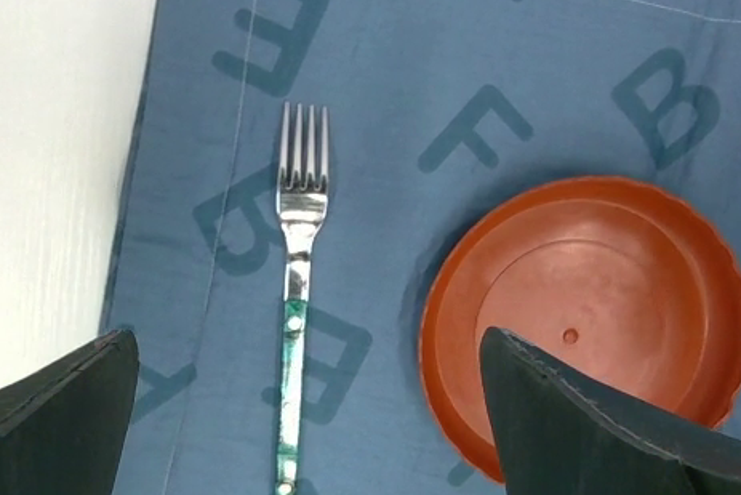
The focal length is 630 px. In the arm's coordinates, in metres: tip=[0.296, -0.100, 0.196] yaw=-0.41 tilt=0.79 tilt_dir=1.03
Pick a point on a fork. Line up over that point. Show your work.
Fork: pixel (303, 175)
Going straight down, the gripper lands at: (267, 271)
Offset right in the image ≈ 0.018 m
Offset up in the image ≈ 0.049 m
Image right, in the arm's axes = (cos(yaw), sin(yaw)) = (cos(-0.41), sin(-0.41)) = (0.917, -0.399)
Image up, in the arm's axes = (-sin(yaw), cos(yaw)) = (0.399, 0.917)
Move = offset right × image right + offset up × image up = 0.018 × (0.917, -0.399) + 0.049 × (0.399, 0.917) = (0.036, 0.038) m
Target = tip + move = (0.296, -0.100) + (0.036, 0.038) = (0.332, -0.062) m
Length of the move = √(0.036² + 0.038²) = 0.052 m
Already lined up (within 0.02 m)? 0.052 ≥ 0.02, so no
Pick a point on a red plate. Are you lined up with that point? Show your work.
Red plate: pixel (599, 268)
Going straight down, the gripper lands at: (267, 271)
Offset right in the image ≈ 0.178 m
Offset up in the image ≈ 0.000 m
Image right, in the arm's axes = (cos(yaw), sin(yaw)) = (cos(-0.41), sin(-0.41)) = (0.917, -0.399)
Image up, in the arm's axes = (-sin(yaw), cos(yaw)) = (0.399, 0.917)
Move = offset right × image right + offset up × image up = 0.178 × (0.917, -0.399) + 0.000 × (0.399, 0.917) = (0.163, -0.071) m
Target = tip + move = (0.296, -0.100) + (0.163, -0.071) = (0.459, -0.171) m
Length of the move = √(0.163² + (-0.071)²) = 0.178 m
Lined up (within 0.02 m)? 0.178 ≥ 0.02, so no
